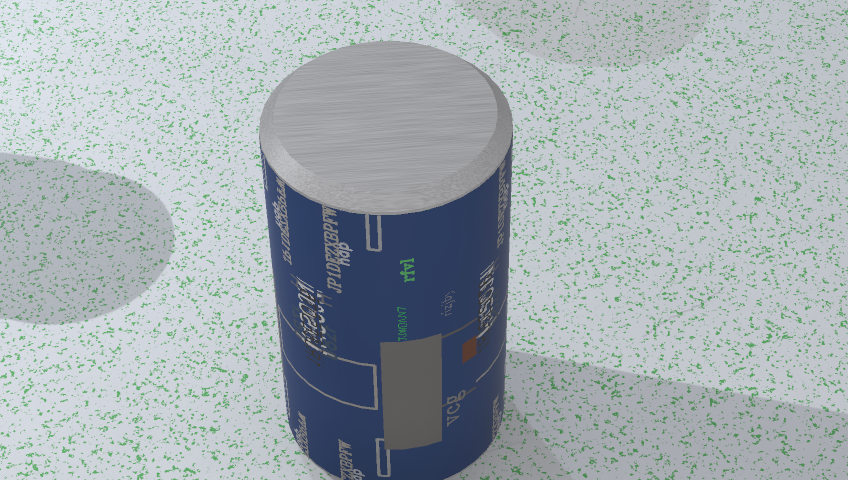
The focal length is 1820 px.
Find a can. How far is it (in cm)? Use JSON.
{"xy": [390, 257], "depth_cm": 46.1}
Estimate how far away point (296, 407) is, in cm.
52.8
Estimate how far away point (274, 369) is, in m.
0.569
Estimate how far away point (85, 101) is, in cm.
66.0
